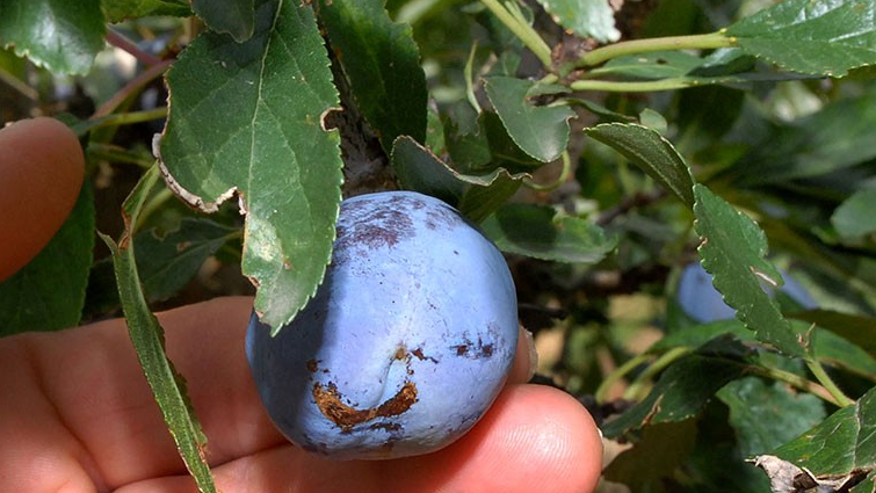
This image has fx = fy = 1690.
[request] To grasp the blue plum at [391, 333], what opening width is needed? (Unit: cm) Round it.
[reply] It's about 4 centimeters across.
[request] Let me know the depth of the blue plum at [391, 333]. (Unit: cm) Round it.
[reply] 25 centimeters.
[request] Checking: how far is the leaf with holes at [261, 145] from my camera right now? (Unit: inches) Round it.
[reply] It's 9 inches away.
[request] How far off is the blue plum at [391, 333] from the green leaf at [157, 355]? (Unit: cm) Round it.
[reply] Approximately 3 centimeters.
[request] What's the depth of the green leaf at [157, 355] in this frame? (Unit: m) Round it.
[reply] Estimated at 0.24 meters.
